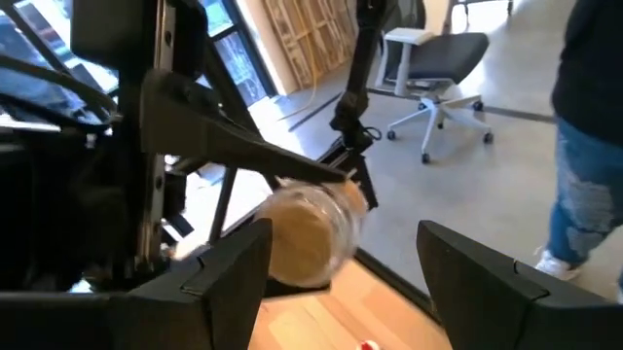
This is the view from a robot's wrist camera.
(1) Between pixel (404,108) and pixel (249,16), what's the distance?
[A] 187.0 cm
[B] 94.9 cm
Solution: [A]
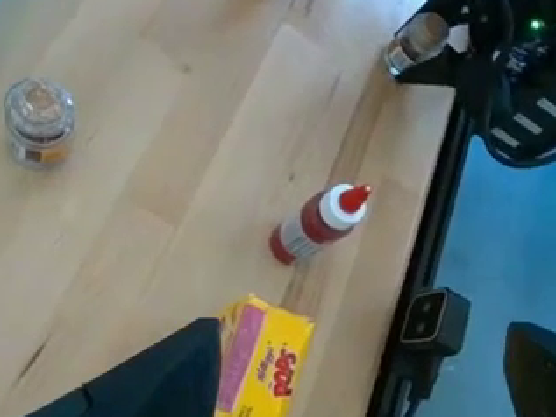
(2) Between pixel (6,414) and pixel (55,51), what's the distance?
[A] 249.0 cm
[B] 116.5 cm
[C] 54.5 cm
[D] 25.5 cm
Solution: [D]
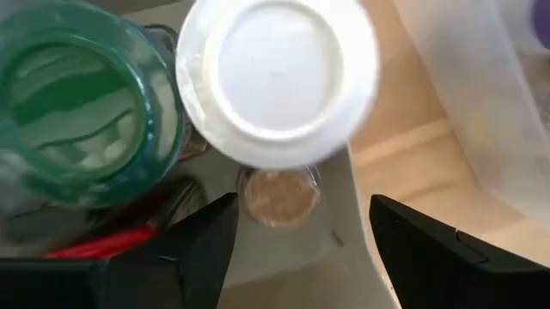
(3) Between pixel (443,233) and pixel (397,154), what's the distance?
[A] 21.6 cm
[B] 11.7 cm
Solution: [B]
